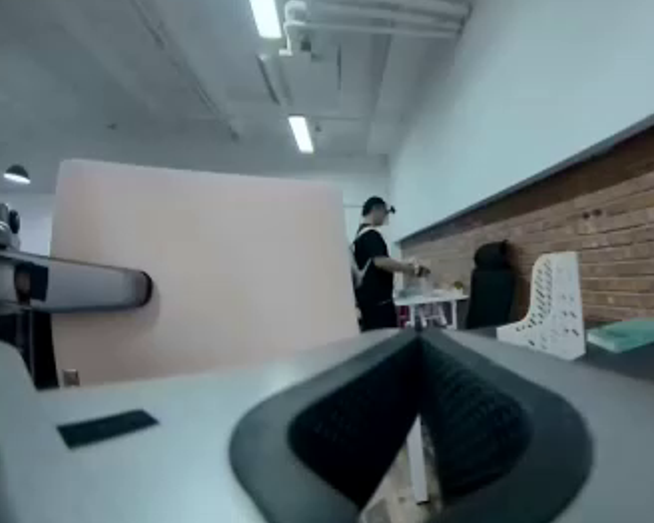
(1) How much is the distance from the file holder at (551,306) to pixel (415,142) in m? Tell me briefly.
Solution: The distance is about 3.14 meters.
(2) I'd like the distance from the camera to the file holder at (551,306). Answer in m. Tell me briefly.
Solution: About 0.66 meters from the camera.
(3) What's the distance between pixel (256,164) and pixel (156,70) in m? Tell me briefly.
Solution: Approximately 2.50 meters.
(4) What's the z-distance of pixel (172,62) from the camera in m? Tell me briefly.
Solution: Approximately 3.26 meters.
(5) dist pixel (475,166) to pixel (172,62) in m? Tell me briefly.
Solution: I'd say 3.83 meters.
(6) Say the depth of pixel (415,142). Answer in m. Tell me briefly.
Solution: Maybe 3.33 meters.
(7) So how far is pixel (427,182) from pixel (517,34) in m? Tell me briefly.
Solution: Somewhere around 1.98 meters.
